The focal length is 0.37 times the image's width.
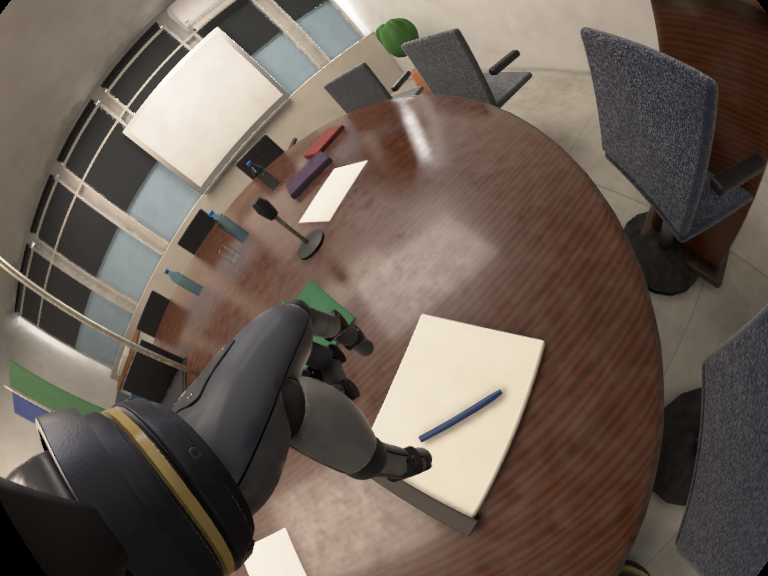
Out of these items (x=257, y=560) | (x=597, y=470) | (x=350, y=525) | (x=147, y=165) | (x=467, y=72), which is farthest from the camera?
(x=147, y=165)

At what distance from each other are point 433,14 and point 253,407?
12.048ft

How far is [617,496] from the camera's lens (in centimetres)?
21.2

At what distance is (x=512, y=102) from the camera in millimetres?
1882

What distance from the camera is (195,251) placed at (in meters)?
2.395

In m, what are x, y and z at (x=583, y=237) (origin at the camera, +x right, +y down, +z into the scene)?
(0.359, -0.091, 0.419)

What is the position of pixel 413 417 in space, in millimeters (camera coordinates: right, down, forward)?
(50, 218, 444)

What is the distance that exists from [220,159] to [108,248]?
2.039 metres

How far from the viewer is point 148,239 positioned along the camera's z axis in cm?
290.2

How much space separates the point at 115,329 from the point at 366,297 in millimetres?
4798

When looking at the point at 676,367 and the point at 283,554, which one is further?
the point at 676,367

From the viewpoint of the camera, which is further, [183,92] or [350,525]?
[183,92]

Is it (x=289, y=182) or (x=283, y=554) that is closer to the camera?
(x=283, y=554)

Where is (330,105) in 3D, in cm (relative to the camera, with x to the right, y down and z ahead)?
(-71.9, -245.3, 323.2)

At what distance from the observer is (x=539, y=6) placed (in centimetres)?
124.9

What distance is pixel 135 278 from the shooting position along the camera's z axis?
9.677 feet

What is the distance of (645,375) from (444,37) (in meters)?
1.421

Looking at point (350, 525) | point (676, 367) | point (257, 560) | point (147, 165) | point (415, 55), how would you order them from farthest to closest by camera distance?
point (147, 165) > point (415, 55) > point (676, 367) > point (257, 560) > point (350, 525)

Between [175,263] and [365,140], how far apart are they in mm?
3400

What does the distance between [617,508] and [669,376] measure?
87.5cm

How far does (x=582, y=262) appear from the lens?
0.403 metres

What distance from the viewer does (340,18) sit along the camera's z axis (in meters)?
2.657

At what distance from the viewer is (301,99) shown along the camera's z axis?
9.848ft
